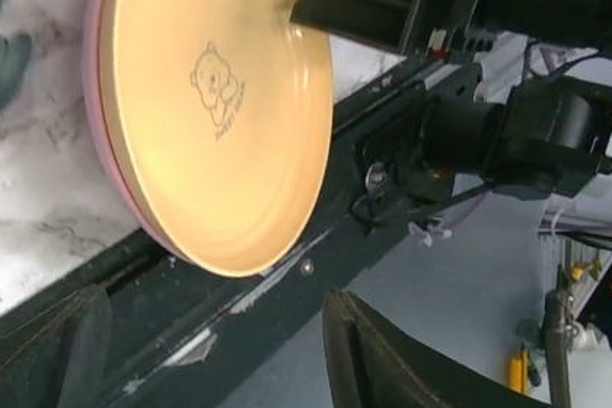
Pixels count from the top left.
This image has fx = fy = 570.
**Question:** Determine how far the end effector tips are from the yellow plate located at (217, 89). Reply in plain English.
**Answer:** The yellow plate located at (217, 89) lies roughly 20.3 cm from the fingertips.

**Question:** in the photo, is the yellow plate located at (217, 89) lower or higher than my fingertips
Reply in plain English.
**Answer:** In the photo, the yellow plate located at (217, 89) appears higher than the fingertips.

